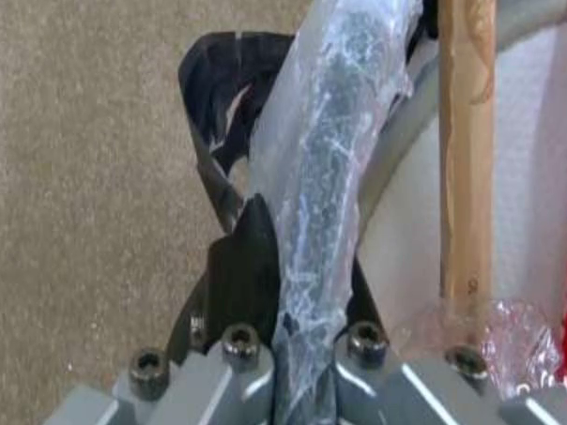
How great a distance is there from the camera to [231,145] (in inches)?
6.17

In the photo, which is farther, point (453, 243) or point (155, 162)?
point (155, 162)

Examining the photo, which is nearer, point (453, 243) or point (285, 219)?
point (285, 219)

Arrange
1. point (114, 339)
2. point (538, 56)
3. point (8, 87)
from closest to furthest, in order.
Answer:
point (538, 56), point (114, 339), point (8, 87)

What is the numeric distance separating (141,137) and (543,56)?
1.297 ft

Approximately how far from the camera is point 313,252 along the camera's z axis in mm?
99

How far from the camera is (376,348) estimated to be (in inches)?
3.75

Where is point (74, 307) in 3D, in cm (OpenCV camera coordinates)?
(-19.3, 6.6, 40.5)

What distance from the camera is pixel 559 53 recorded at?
175 mm

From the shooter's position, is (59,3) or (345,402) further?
(59,3)

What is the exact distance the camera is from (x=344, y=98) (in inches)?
3.95

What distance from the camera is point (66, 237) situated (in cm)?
42.3

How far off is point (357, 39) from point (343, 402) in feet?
0.188

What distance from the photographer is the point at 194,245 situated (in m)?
0.462

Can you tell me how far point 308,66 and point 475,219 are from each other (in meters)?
0.068

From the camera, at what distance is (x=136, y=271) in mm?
435

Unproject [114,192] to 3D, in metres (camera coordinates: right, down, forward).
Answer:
(-0.173, -0.015, 0.454)

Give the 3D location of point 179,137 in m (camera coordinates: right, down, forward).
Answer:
(-0.114, -0.062, 0.500)

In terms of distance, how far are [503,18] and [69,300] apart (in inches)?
14.85

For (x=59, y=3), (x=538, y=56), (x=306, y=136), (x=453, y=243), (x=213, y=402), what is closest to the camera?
(x=213, y=402)

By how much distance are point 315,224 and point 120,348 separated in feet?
1.171

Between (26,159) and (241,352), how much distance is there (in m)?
0.429

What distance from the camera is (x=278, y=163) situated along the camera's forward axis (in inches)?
4.72
